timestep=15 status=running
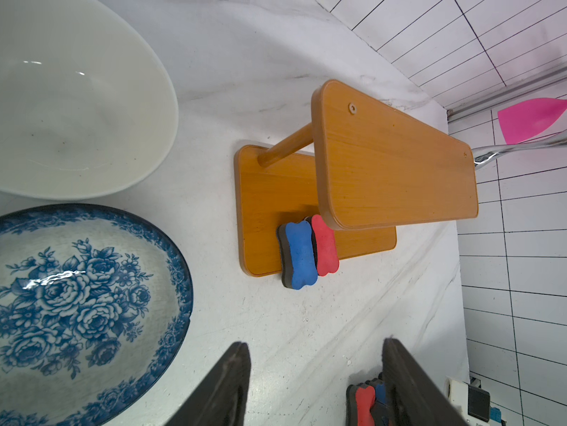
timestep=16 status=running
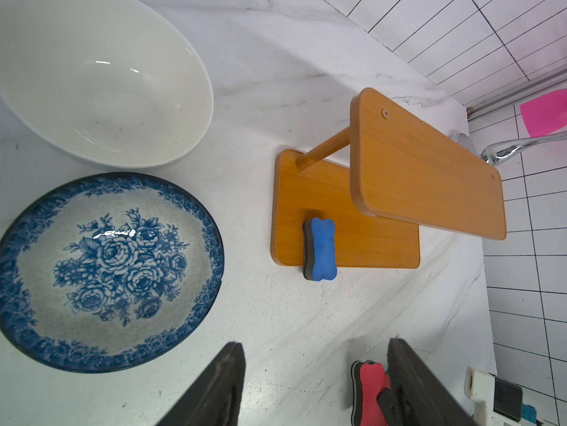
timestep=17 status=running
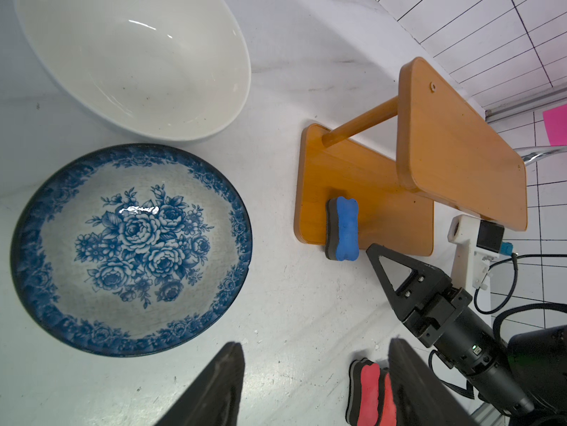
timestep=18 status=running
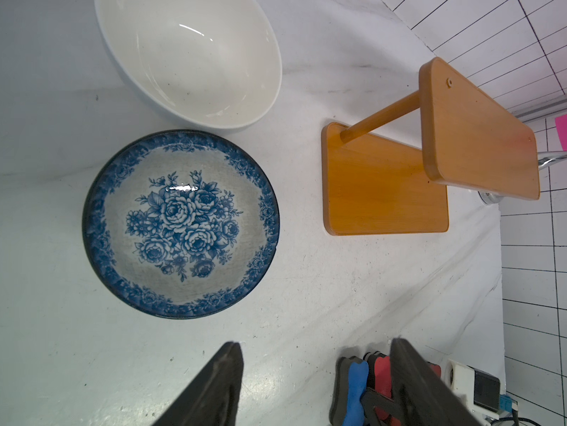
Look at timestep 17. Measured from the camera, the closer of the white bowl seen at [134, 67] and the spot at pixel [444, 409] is the spot at pixel [444, 409].
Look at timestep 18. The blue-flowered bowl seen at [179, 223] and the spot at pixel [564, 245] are 32.9 inches apart.
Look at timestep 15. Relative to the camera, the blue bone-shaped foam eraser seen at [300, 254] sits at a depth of 10.5 inches.
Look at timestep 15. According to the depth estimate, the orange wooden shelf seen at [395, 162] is 7.7 inches from the camera.
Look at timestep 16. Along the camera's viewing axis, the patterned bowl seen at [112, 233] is 8.0 inches out.
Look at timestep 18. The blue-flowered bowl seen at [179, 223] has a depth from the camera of 8.2 inches.
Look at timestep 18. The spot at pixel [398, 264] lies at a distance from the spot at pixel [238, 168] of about 11.5 inches.
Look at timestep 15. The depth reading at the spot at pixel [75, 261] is 7.1 inches.
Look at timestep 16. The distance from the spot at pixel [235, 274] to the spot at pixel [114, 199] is 4.9 inches.
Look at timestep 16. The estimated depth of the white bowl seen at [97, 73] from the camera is 8.7 inches.
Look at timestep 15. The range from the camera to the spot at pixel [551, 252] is 19.5 inches.
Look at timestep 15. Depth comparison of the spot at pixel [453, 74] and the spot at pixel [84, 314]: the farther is the spot at pixel [453, 74].
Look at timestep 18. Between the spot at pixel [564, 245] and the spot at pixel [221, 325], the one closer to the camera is the spot at pixel [221, 325].
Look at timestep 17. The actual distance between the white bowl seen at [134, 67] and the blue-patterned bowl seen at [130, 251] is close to 5.3 inches.
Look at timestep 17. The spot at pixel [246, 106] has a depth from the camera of 10.0 inches.
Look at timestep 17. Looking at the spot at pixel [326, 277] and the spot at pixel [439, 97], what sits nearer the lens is the spot at pixel [439, 97].
